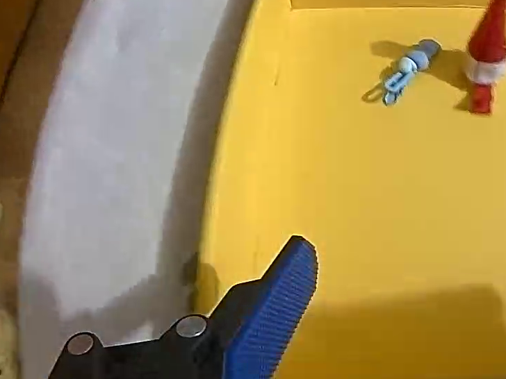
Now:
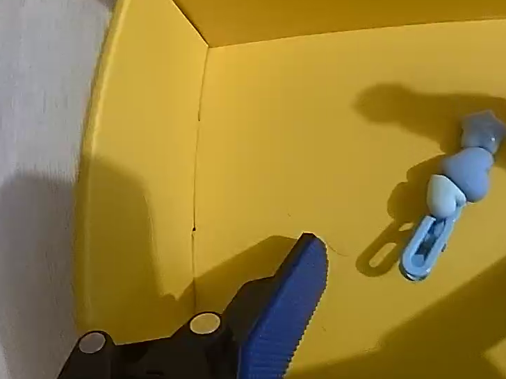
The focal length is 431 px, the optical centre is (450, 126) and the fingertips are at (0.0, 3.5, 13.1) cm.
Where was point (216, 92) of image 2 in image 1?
[293, 33]
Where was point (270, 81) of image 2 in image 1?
[321, 30]
